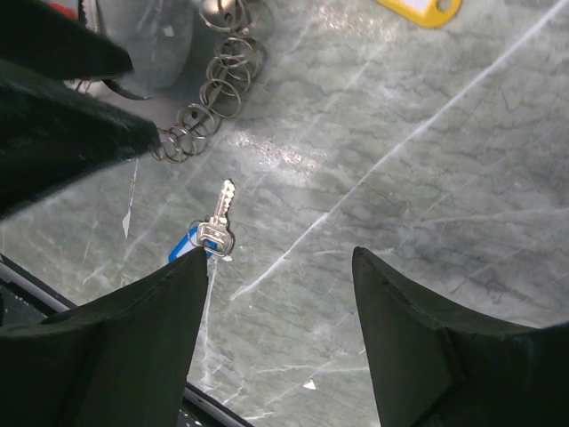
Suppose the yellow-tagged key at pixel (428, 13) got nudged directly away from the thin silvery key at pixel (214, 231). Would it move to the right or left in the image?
right

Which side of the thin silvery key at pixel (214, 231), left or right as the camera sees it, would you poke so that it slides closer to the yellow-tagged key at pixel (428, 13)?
left

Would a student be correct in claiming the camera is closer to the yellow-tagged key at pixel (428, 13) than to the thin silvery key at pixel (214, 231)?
yes

